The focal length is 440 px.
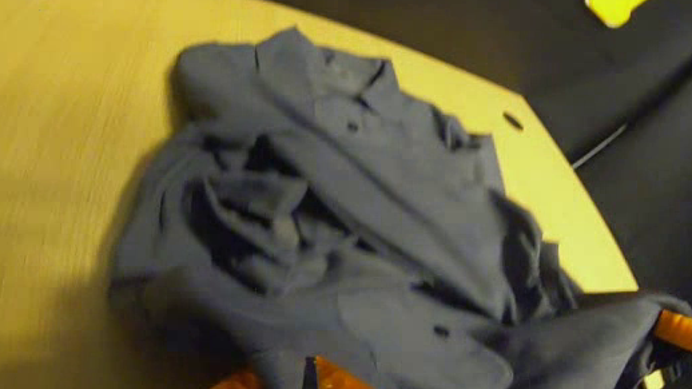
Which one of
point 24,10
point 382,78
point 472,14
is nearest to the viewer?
point 24,10

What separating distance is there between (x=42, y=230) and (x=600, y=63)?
1.013 meters

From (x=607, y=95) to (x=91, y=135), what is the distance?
3.427 feet

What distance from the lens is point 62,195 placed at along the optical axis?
0.265 meters

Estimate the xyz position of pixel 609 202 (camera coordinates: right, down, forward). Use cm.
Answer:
(61.4, 2.6, 85.7)

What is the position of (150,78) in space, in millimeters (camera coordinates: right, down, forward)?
(-196, -134, 386)

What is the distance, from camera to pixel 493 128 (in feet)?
2.347

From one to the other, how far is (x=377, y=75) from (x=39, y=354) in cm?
50.8

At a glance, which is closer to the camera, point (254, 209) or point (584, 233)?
point (254, 209)

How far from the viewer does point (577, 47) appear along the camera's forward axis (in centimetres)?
73.3

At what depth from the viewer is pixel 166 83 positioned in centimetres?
39.4

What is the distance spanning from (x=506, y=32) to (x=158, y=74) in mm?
600

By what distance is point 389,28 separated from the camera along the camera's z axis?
0.667 meters

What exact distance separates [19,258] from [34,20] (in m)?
0.332

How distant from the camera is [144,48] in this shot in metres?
0.411

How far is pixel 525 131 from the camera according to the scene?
799mm

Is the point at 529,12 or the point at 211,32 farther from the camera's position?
the point at 529,12

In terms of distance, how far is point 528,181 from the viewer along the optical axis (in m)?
0.684

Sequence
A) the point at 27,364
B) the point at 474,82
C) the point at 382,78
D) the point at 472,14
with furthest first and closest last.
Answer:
1. the point at 474,82
2. the point at 472,14
3. the point at 382,78
4. the point at 27,364

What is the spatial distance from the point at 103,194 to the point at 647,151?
0.950 meters

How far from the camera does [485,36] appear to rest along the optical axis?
698 mm

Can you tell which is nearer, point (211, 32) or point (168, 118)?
point (168, 118)

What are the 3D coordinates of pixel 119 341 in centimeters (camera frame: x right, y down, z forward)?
(-14.0, 10.8, 22.9)
